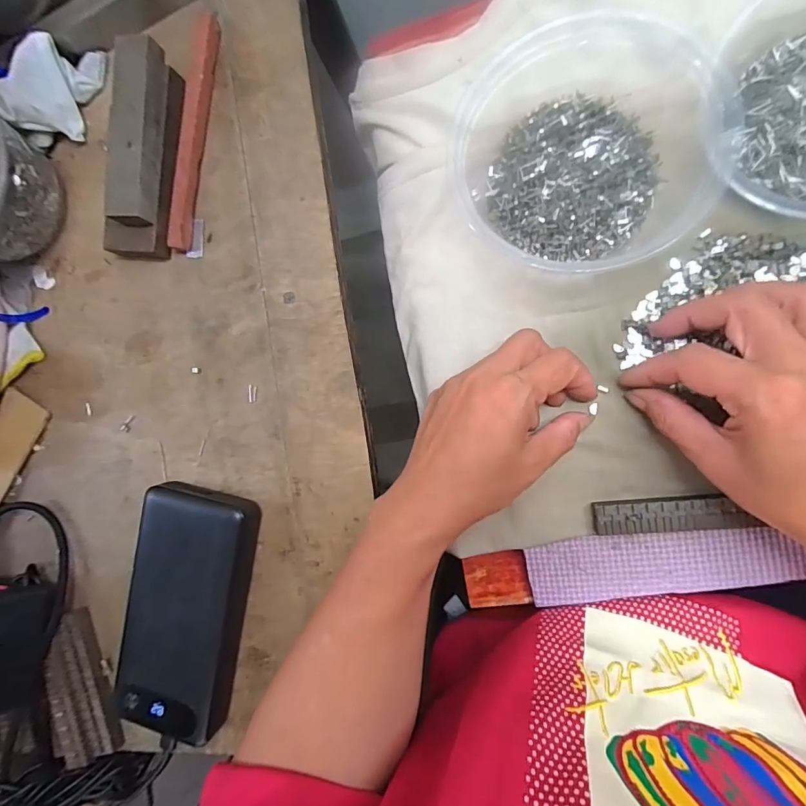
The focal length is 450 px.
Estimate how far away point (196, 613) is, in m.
0.286
